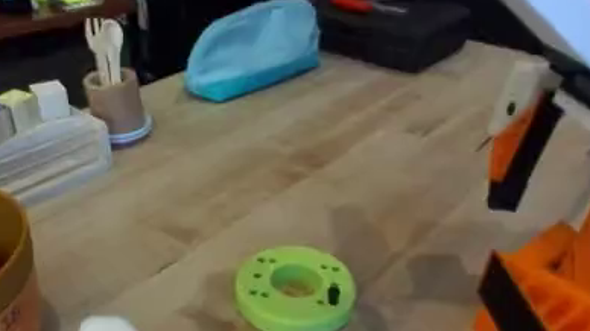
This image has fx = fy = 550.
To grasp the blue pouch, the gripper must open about 9.7 cm.
